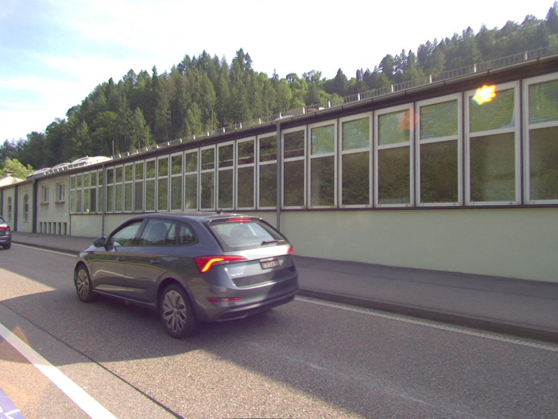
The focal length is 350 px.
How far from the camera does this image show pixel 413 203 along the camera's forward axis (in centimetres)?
826

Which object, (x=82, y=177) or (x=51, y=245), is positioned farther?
(x=82, y=177)

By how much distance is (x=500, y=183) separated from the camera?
735 cm

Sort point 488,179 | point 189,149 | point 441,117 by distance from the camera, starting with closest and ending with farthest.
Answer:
point 488,179, point 441,117, point 189,149

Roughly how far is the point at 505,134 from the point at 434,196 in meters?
2.09

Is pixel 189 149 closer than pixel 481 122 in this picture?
No

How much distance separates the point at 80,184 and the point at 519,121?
22.9 metres

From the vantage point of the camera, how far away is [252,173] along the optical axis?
37.0 ft

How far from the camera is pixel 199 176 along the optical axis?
13.2 m

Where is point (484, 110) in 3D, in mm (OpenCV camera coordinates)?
(4250, -1993, 7467)

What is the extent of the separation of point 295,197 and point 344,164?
269 cm

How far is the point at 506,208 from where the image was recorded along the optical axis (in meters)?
7.22

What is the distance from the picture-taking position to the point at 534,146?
699cm

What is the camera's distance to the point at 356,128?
365 inches

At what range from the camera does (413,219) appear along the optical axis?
8315 millimetres

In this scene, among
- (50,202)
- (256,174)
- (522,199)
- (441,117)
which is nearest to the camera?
(522,199)

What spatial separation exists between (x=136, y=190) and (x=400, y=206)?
485 inches

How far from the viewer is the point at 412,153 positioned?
27.2ft

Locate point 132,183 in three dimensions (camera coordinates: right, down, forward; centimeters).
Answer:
(-702, -120, 1631)

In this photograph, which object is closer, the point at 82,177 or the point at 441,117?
the point at 441,117

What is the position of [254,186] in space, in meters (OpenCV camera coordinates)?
(-0.81, -0.73, 11.35)

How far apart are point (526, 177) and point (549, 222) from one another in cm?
88

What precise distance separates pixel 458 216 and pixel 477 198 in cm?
52
